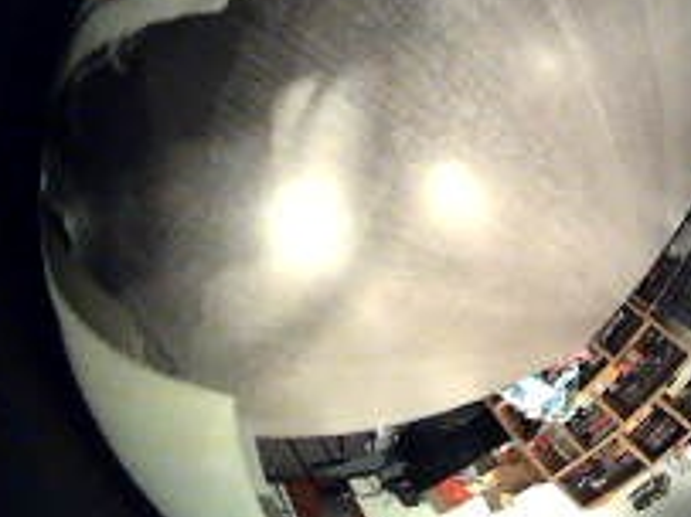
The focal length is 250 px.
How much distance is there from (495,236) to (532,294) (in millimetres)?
85

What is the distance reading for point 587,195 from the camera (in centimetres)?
10.3

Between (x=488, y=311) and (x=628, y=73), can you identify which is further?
(x=488, y=311)

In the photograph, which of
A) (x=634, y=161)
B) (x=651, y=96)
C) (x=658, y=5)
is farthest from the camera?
(x=634, y=161)

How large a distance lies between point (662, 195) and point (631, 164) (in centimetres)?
13.6

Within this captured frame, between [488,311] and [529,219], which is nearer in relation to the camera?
[529,219]

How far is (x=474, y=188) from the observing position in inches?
3.67

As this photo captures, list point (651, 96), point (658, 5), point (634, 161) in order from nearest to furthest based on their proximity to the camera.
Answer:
1. point (658, 5)
2. point (651, 96)
3. point (634, 161)

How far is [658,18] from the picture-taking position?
0.021m

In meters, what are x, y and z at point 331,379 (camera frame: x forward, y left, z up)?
(0.164, 0.014, -0.072)

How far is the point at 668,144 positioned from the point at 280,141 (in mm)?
287

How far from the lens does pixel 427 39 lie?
5.8 cm

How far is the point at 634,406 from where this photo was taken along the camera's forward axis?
0.919 meters

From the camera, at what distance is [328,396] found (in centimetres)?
17.7

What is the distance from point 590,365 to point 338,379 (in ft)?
6.897

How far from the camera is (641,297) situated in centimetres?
97.2

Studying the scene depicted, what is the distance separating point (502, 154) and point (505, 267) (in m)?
0.073

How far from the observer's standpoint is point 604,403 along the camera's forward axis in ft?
3.485

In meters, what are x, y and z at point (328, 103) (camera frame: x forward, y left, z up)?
(0.072, 0.009, 0.043)

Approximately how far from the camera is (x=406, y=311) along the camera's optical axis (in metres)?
0.134

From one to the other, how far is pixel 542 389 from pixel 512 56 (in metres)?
1.381

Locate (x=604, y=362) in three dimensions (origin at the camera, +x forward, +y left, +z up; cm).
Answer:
(120.9, -169.7, -94.7)

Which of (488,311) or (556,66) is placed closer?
(556,66)
